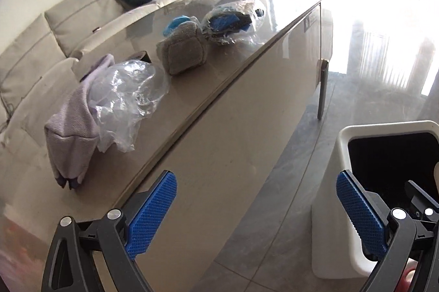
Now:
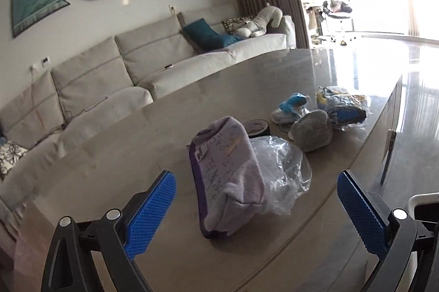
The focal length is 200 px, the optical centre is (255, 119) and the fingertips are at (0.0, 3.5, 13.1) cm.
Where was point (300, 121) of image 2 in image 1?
[166, 39]
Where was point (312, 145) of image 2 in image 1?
[179, 64]
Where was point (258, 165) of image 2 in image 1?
[85, 90]
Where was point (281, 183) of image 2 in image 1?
[108, 107]
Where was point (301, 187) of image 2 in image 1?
[137, 111]
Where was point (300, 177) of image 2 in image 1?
[140, 99]
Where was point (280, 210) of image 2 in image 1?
[122, 145]
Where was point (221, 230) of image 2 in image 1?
[68, 176]
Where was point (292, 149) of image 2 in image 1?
[148, 70]
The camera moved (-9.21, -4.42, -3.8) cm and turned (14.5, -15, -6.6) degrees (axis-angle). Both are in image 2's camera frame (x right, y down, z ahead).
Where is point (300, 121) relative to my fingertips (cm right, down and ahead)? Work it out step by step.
Same point in image 1: (166, 39)
Lens distortion: too large to triangulate
Estimated depth ≈ 25.2 cm
Right of the camera = (x - centre x) × depth / focal length = (300 - 255) × 25.2 / 200 = 5.7 cm
Down from the camera = (y - centre y) × depth / focal length = (121 - 119) × 25.2 / 200 = 0.3 cm
Offset = (right, down, depth) - fingertips = (5.7, 0.3, 25.2) - (0.0, 3.5, 13.1) = (5.7, -3.2, 12.1) cm
Between the fingers? no
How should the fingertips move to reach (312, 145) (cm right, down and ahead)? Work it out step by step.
Same point in image 1: (179, 64)
Lens distortion: too large to triangulate
Estimated depth ≈ 24.0 cm
Right of the camera ≈ 7.1 cm
Down from the camera ≈ 3.2 cm
Offset = (right, down, depth) - fingertips = (7.1, 3.2, 24.0) - (0.0, 3.5, 13.1) = (7.1, -0.3, 10.9) cm
Between the fingers? no
